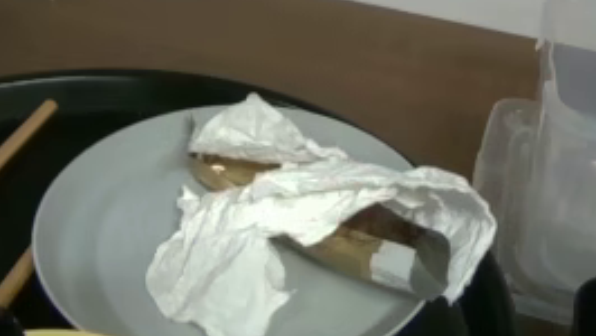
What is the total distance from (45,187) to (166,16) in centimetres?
22.1

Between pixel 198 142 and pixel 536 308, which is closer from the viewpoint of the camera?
pixel 536 308

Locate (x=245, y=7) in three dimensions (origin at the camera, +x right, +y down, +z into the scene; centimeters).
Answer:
(-4.2, -13.3, 59.9)

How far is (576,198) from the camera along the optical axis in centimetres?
31.1

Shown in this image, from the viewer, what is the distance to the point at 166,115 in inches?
16.34

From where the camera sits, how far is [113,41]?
1.748 ft

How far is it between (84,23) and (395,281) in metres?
0.352

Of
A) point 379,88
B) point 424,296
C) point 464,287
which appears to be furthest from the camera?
point 379,88

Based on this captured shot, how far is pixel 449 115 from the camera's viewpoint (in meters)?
0.484

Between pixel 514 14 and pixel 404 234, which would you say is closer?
pixel 404 234

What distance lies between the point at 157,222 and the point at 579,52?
10.75 inches

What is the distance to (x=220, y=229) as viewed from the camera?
1.105 feet

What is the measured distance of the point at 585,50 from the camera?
1.437ft

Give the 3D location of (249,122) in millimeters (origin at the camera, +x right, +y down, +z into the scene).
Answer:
(-23, -23, 365)

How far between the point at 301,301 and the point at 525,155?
0.591 feet

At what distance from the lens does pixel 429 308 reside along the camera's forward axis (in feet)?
1.098

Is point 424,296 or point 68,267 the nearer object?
point 424,296

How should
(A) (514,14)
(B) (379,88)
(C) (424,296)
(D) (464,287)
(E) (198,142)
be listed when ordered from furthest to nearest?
(A) (514,14) → (B) (379,88) → (E) (198,142) → (D) (464,287) → (C) (424,296)

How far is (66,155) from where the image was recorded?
41.4 centimetres

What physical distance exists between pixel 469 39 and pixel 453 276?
31.9 cm

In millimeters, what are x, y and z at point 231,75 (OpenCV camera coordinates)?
(-44, -65, 507)

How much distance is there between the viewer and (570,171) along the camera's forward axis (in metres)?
0.301

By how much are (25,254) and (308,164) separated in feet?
0.444
